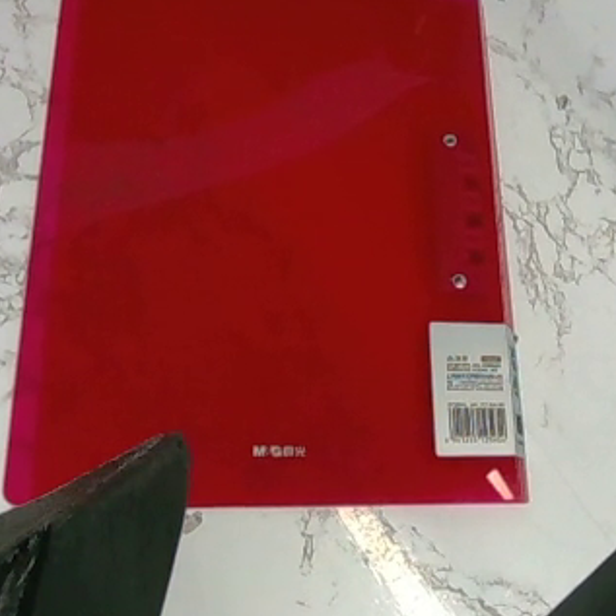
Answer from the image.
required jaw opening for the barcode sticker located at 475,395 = 4.3cm.
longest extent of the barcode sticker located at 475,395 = 7.0cm.
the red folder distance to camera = 39.8cm.
